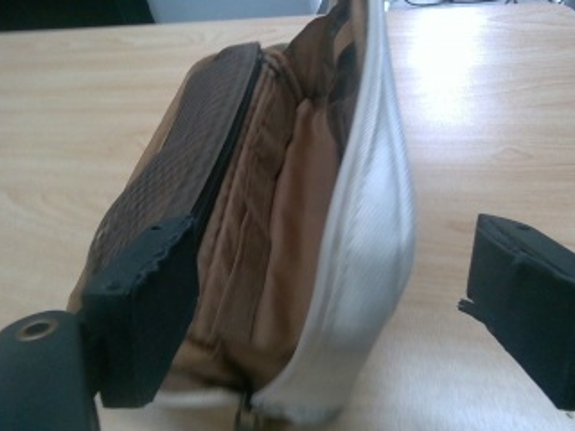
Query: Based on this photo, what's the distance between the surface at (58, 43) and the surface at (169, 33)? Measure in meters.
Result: 0.14 meters
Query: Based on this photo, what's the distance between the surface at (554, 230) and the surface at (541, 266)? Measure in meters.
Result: 0.14 meters
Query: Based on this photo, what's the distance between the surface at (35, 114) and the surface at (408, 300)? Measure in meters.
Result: 0.35 meters
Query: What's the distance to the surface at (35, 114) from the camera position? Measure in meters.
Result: 0.35 meters or so.
